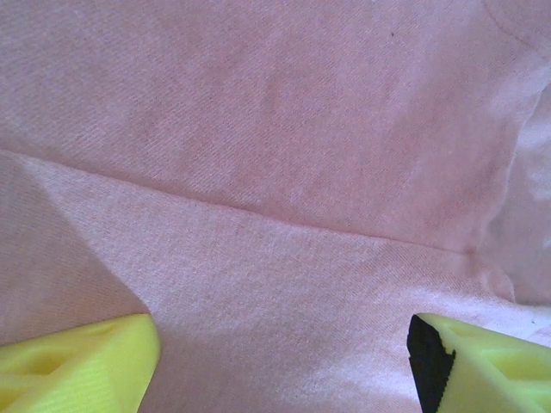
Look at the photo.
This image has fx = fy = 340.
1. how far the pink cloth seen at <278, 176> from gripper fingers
1.7 in
